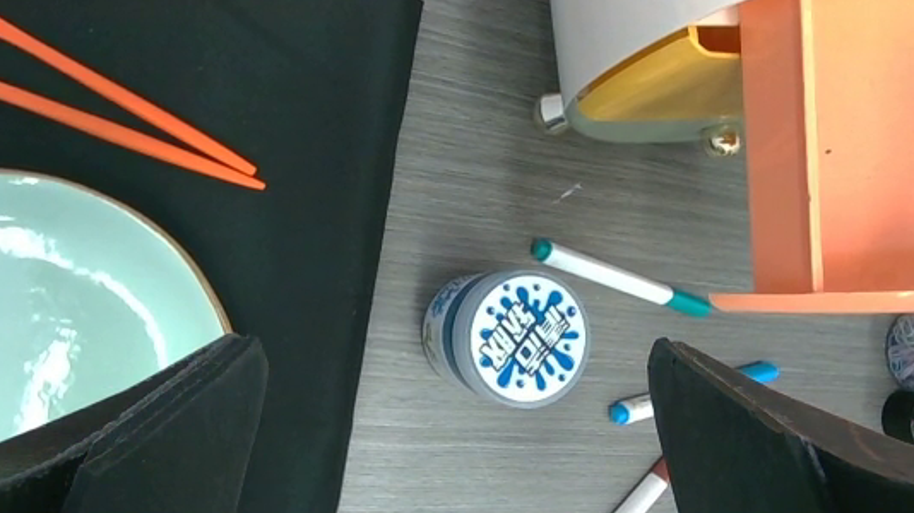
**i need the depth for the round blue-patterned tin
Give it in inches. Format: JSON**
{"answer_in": 12.0}

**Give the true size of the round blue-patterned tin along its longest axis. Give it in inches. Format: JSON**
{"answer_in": 3.4}

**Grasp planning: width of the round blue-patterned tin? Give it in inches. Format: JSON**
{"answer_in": 2.3}

